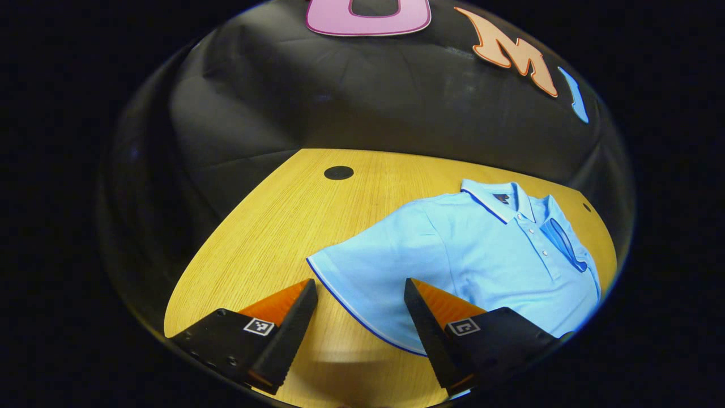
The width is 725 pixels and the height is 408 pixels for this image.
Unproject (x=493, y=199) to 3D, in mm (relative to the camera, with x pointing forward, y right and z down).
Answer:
(247, 219, -16)

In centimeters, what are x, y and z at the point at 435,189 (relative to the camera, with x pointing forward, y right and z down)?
(28.3, 12.1, -3.5)

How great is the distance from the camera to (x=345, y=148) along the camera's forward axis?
0.410 meters

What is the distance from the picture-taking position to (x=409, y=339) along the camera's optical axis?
99 millimetres

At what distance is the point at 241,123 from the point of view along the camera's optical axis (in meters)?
0.325

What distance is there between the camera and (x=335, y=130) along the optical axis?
372 mm

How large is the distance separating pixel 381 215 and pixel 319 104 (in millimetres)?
306

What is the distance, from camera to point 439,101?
29.2cm

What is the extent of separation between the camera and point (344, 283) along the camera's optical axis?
143 millimetres

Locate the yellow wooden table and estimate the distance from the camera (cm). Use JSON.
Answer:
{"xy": [272, 226], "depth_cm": 19.8}

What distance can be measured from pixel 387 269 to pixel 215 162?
52.6cm

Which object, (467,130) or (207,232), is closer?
(467,130)

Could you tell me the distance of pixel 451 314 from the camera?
0.080 m

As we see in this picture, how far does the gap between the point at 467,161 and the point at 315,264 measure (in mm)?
436

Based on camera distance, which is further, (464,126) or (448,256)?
(464,126)

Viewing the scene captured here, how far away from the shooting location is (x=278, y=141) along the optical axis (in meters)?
0.382

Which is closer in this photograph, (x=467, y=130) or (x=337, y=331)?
(x=337, y=331)

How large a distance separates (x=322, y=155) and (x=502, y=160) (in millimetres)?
465

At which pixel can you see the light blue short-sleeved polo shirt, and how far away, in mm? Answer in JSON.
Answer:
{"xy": [481, 261], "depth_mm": 161}
